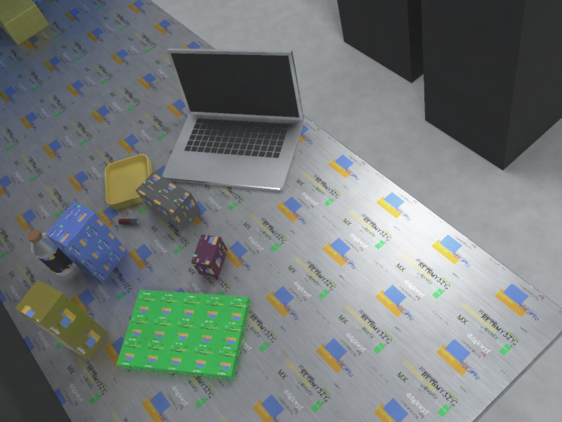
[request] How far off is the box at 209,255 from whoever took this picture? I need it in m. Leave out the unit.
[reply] 1.36
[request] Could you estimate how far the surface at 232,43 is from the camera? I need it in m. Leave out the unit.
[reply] 3.03
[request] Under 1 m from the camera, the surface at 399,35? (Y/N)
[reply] N
